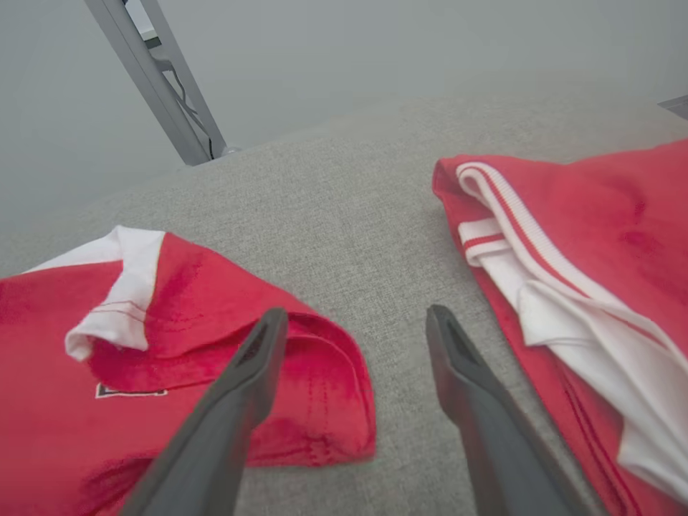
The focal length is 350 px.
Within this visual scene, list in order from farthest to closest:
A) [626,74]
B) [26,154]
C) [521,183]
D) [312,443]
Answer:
[626,74] > [26,154] > [521,183] > [312,443]

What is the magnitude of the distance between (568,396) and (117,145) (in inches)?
24.15

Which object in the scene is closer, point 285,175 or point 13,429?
point 13,429

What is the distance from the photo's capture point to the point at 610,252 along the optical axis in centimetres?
11.8

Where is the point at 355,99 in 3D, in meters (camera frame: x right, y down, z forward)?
(0.018, -0.256, 0.569)

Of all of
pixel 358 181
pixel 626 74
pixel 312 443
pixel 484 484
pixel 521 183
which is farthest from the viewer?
pixel 626 74

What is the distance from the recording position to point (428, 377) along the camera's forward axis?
0.123 metres

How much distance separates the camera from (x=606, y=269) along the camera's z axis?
11.5 cm

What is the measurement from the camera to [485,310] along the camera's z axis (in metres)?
0.137

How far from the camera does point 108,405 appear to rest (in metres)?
0.126

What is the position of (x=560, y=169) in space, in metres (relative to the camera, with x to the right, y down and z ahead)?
(0.090, -0.037, 0.143)

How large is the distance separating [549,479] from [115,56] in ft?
1.924

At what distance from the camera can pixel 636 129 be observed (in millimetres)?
206

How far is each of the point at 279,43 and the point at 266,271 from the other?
1.449 ft

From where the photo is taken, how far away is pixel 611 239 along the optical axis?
4.77 inches

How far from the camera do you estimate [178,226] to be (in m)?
0.221

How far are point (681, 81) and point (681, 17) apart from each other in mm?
149

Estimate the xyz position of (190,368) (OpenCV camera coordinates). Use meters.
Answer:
(-0.058, 0.041, 0.134)

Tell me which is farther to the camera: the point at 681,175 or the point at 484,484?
the point at 681,175

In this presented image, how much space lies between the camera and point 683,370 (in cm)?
8.6

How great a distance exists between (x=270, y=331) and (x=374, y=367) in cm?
5.1

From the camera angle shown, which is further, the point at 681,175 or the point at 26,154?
the point at 26,154

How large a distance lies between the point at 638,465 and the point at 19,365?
0.219m
